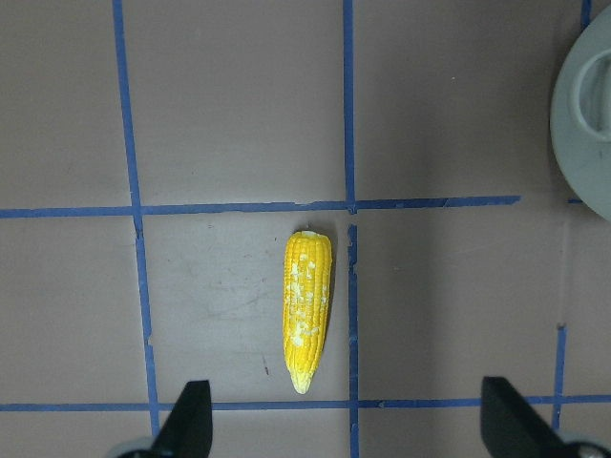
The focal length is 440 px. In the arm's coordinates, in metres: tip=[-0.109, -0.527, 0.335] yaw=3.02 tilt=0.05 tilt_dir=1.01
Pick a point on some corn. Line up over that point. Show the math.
Corn: at (308, 248)
Spot straight below the gripper: (326, 240)
Gap right in the image ~ -0.019 m
Gap up in the image ~ -0.006 m
Image right, in the arm's axes = (cos(yaw), sin(yaw)) = (cos(3.02), sin(3.02)) = (-0.993, 0.121)
Image up, in the arm's axes = (-sin(yaw), cos(yaw)) = (-0.121, -0.993)
Move = gap right * image right + gap up * image up = -0.019 * (-0.993, 0.121) + (-0.006) * (-0.121, -0.993) = (0.020, 0.004) m
New position = tip + move = (-0.109, -0.527) + (0.020, 0.004) = (-0.089, -0.523) m
Distance to move = sqrt(0.020**2 + 0.004**2) = 0.02040 m
Lined up before moving (within 0.02 m)? 0.02040 >= 0.02, so no
